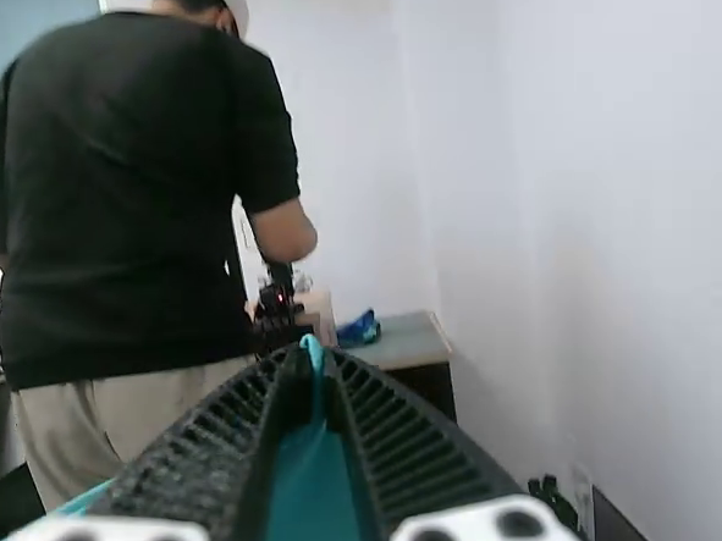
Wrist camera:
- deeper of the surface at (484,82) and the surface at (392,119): the surface at (392,119)
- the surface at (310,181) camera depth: 139.8 cm
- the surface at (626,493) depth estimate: 93.4 cm
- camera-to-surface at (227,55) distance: 72.7 cm
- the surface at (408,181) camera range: 135.3 cm
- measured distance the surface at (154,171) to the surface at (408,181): 77.4 cm
